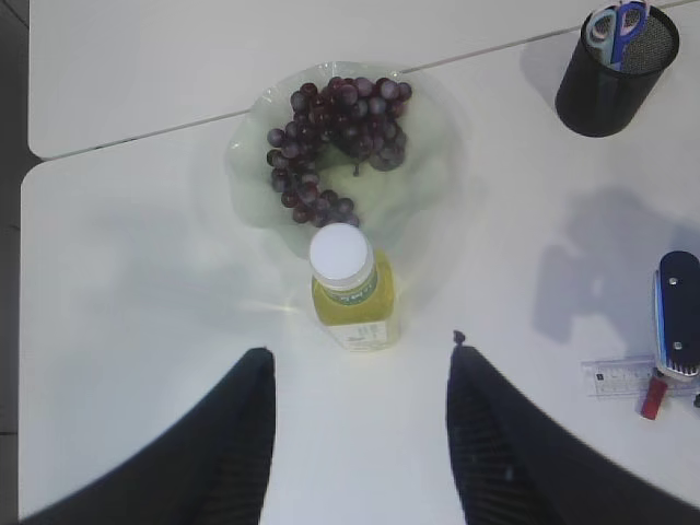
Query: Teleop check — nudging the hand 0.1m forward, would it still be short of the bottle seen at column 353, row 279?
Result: yes
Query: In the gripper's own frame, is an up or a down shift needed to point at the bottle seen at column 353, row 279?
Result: down
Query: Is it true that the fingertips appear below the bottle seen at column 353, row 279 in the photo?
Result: yes
